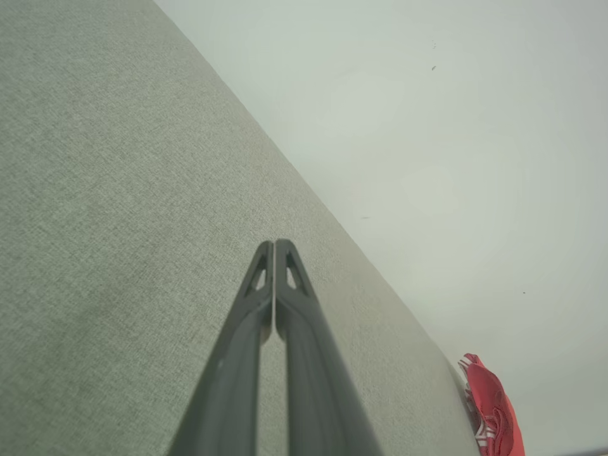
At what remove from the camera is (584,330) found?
2.693ft

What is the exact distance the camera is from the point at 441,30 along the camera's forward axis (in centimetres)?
51.8

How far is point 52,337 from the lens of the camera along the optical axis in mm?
121

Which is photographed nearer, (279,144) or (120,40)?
(120,40)

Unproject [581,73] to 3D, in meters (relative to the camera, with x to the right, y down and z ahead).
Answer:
(0.454, -0.253, 0.539)

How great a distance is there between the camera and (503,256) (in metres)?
0.725

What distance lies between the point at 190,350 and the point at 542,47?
67.3 cm

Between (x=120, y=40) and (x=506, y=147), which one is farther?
(x=506, y=147)

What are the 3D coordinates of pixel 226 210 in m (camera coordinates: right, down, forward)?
(-0.064, -0.014, 0.251)

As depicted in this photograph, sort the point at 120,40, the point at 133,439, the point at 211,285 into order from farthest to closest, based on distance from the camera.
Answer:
the point at 120,40, the point at 211,285, the point at 133,439

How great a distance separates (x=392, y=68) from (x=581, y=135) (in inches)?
14.22

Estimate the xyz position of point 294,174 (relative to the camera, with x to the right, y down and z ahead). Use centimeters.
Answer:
(-1.3, -7.5, 43.7)

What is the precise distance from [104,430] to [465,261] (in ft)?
2.514

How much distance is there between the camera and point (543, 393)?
0.959 meters

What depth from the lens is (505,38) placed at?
52.0 centimetres

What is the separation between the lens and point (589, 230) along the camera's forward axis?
68.1cm

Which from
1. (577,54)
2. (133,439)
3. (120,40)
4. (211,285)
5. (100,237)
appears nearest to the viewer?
(133,439)

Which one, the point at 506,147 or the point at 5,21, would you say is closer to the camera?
the point at 5,21

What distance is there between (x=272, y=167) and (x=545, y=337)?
89.4cm

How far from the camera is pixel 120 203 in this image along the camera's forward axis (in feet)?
0.576

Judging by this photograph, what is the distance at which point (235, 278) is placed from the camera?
0.220 metres

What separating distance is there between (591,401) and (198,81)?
1.370 metres

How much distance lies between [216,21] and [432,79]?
38.0cm
